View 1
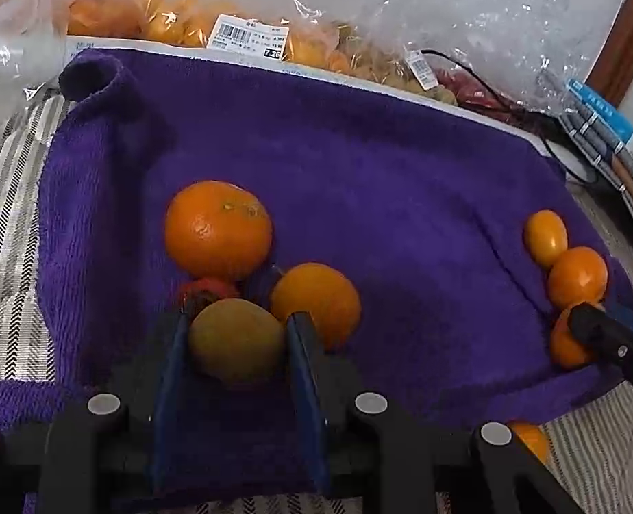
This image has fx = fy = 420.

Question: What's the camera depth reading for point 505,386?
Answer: 18.9 centimeters

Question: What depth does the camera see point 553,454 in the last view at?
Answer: 17.8 centimeters

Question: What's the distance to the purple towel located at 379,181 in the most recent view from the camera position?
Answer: 25.5 centimeters

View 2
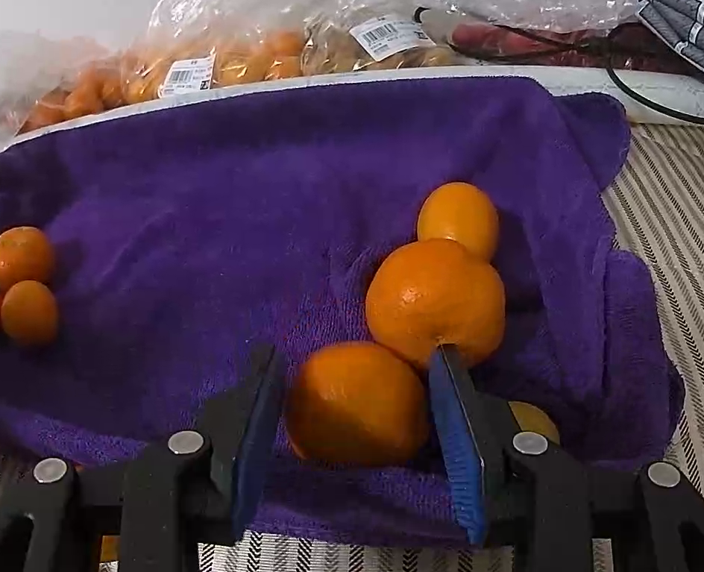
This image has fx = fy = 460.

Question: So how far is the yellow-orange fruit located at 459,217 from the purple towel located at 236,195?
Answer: 12.7 centimeters

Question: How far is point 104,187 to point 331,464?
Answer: 24.5 centimeters

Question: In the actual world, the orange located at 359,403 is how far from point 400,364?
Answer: 1.8 centimeters

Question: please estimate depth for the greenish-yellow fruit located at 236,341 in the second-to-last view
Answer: 11.0 centimeters

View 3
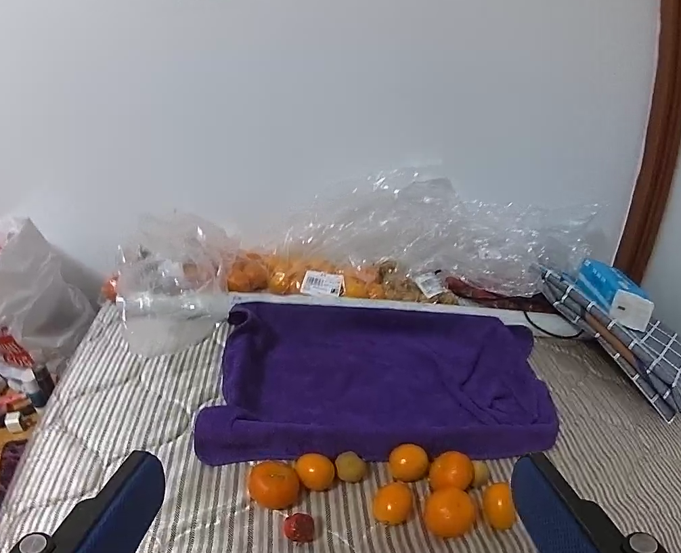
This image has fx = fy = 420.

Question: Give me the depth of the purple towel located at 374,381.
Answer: 45.0 centimeters

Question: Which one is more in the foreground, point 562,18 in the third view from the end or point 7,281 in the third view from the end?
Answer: Point 7,281 in the third view from the end

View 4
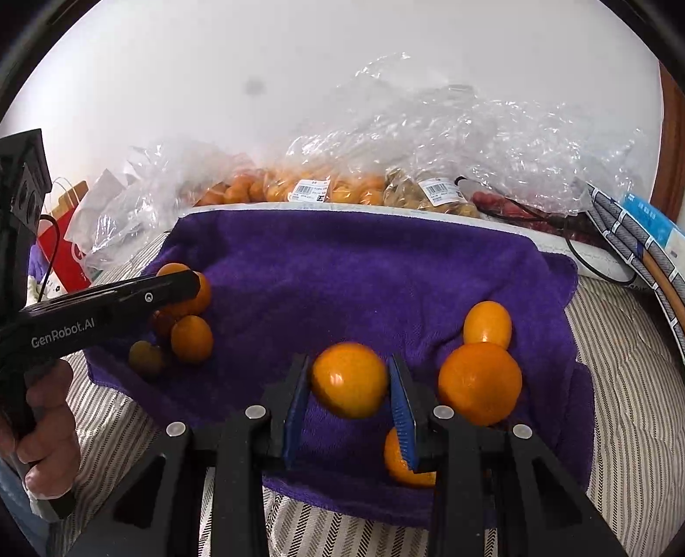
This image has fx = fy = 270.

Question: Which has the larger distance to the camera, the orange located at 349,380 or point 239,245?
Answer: Point 239,245

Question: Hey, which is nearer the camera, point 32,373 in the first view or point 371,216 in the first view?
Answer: Point 32,373 in the first view

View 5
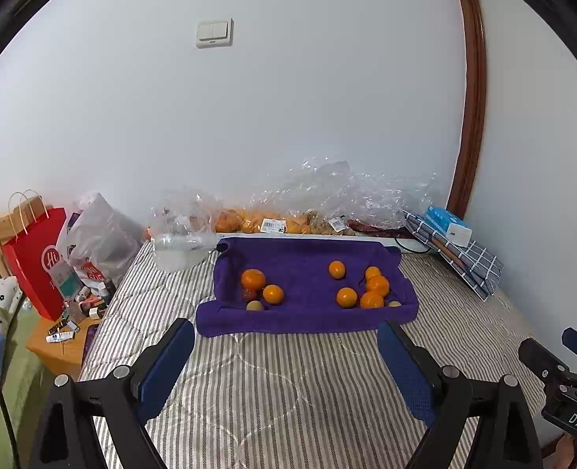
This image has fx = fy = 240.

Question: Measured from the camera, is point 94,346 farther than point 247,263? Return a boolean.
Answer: False

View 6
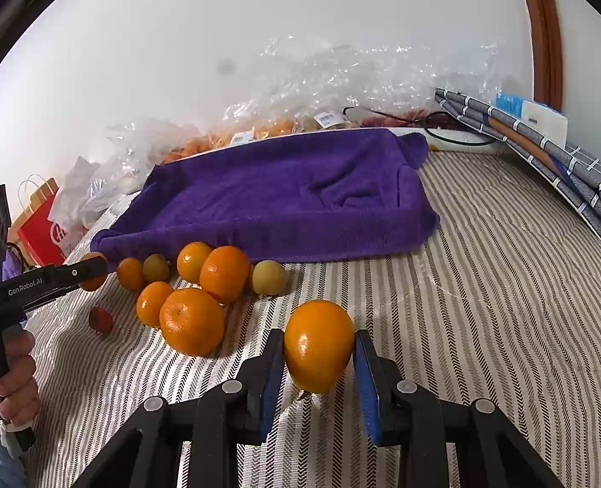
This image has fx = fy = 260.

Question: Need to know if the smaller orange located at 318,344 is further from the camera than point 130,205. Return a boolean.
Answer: False

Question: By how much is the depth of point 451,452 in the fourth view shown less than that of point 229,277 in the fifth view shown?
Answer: 34.8 centimeters

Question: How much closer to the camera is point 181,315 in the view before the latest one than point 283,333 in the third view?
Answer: 15.4 centimeters

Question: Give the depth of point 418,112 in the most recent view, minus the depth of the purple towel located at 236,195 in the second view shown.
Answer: 10.2 centimeters

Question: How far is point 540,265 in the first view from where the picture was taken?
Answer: 25.7 centimeters

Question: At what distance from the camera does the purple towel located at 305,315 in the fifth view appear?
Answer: 33.0 centimeters

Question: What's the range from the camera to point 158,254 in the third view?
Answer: 49.1 centimeters

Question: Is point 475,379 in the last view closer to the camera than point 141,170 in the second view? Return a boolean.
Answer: True

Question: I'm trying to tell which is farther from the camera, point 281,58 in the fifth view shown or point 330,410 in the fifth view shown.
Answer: Point 281,58 in the fifth view shown

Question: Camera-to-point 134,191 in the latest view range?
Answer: 46.2 centimeters

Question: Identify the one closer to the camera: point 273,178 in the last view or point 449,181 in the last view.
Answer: Point 449,181 in the last view

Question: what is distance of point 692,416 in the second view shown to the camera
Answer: 12.5 centimeters

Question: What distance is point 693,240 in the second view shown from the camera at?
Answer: 17.4 centimeters

